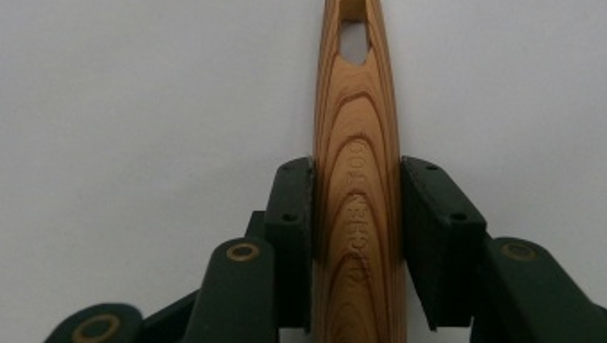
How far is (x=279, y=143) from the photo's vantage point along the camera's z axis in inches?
4.40

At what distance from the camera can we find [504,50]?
0.11 m

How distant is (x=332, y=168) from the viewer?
84 mm

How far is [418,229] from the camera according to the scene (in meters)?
0.08

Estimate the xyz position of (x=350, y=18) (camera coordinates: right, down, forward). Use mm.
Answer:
(12, -40, 100)

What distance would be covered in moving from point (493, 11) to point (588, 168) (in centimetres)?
5.4

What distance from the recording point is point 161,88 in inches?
4.61

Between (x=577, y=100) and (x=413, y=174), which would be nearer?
(x=413, y=174)

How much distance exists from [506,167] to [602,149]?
0.03 meters

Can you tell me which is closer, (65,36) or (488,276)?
(488,276)

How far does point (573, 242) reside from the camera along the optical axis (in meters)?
0.10

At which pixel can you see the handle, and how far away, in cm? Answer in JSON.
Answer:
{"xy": [357, 175], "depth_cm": 8.3}

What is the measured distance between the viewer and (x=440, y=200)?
0.07m

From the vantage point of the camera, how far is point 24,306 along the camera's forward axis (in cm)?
10.8

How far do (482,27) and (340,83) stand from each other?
58mm

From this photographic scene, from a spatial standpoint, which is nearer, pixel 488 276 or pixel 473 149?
pixel 488 276

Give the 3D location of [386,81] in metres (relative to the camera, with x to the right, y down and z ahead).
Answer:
(0.019, -0.021, 0.090)

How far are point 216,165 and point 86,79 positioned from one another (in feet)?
0.16
